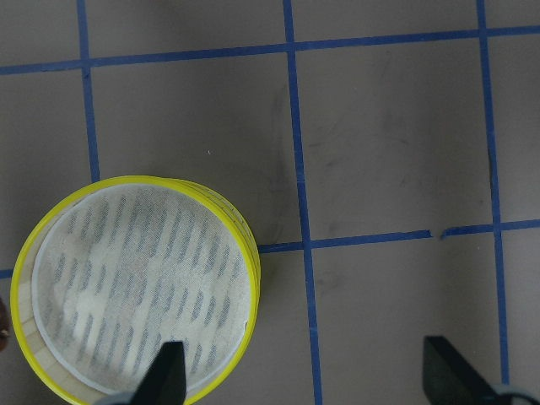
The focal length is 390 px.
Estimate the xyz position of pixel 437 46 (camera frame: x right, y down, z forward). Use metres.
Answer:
(0.196, -0.185, 0.471)

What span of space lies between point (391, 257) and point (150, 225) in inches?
11.21

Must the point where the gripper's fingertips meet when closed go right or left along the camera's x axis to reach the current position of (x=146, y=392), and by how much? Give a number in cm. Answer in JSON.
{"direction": "left", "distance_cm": 4.7}

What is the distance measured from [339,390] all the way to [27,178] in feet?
1.490

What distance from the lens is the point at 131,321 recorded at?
38.3 cm

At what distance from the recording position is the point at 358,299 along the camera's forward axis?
477mm

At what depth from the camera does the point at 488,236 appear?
480 mm

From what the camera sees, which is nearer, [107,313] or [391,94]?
[107,313]

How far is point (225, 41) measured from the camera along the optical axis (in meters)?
0.461

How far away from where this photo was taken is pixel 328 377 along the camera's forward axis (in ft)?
1.571

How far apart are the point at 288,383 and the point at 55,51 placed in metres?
0.485

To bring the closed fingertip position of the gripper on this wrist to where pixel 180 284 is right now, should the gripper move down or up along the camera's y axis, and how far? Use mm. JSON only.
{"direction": "down", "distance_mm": 23}

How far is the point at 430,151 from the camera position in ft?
1.557

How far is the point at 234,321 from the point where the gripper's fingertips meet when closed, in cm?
23.8

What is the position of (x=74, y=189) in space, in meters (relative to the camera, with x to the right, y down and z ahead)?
(-0.238, -0.012, 0.462)

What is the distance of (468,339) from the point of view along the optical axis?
484 millimetres

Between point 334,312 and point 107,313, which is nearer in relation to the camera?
point 107,313

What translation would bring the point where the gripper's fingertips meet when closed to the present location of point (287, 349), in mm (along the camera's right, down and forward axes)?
(4, 123, 316)

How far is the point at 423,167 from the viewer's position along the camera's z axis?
1.558 feet

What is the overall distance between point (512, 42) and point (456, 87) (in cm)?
8.9

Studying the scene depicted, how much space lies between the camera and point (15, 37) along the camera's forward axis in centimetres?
45.2

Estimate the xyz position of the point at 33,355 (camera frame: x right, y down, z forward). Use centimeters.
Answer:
(-21.7, 14.0, 34.8)

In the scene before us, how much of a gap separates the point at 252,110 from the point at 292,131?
2.09 inches

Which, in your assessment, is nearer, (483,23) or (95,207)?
(95,207)

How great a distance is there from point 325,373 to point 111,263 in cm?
28.5
